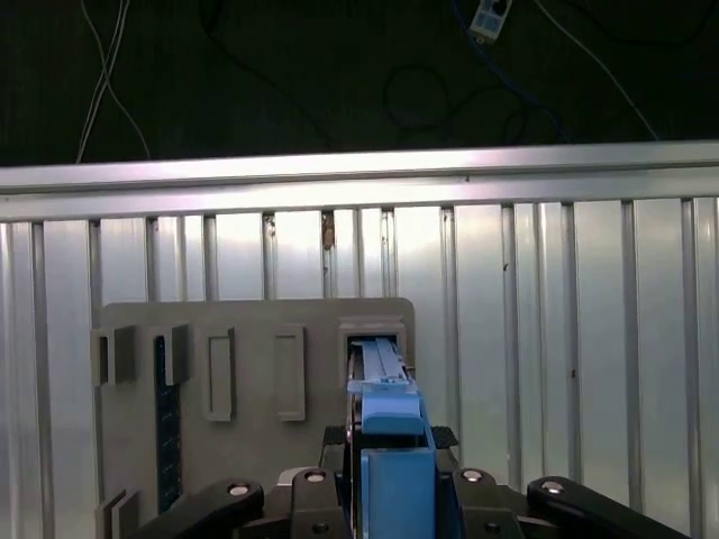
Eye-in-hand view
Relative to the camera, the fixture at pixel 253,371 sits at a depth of 29 cm.
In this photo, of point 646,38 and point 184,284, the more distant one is point 646,38.
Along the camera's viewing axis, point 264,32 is 113 cm out.
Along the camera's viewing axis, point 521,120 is 112 cm out.
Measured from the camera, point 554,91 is 111 cm away.
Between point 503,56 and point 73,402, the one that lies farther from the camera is point 503,56.
